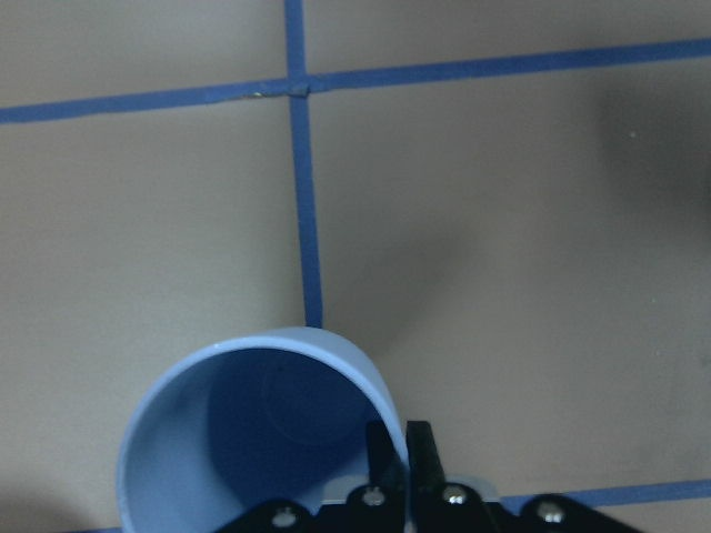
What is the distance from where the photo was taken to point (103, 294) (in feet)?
0.920

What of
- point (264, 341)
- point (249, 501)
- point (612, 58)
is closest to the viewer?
point (264, 341)

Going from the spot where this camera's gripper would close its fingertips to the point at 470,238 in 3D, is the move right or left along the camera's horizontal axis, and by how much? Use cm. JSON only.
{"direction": "right", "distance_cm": 4.7}

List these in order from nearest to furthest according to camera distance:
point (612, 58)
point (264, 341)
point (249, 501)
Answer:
point (264, 341) → point (249, 501) → point (612, 58)

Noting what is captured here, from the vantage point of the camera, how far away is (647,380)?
0.274m

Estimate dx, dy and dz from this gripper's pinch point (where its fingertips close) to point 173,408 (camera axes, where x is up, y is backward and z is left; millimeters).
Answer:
(13, -3, 71)

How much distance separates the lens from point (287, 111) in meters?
0.275

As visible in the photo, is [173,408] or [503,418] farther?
[503,418]

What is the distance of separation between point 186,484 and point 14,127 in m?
0.228

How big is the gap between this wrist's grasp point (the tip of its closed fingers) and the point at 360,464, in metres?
0.067

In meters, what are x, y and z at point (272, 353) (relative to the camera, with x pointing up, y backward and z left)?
(-0.040, -0.242, 0.040)

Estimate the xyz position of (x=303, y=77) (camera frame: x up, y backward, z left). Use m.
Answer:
(0.102, -0.274, 0.029)

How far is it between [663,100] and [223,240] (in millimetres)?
244

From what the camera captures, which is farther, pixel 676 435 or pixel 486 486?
pixel 676 435

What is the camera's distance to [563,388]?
0.275 m

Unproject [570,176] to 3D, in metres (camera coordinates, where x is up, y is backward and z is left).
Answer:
(0.049, -0.272, -0.112)

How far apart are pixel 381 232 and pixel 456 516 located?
0.184m

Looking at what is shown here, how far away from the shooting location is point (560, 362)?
0.275 meters

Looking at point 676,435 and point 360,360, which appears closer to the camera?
point 360,360

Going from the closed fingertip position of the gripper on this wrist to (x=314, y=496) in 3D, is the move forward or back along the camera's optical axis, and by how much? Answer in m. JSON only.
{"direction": "forward", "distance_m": 0.038}

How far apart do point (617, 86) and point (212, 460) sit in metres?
0.264

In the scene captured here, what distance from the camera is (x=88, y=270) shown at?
11.03 inches

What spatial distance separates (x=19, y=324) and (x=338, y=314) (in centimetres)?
17.5

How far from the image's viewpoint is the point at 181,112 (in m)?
0.276

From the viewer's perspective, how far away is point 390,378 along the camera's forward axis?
0.277 m

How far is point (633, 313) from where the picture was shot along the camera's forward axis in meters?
0.273
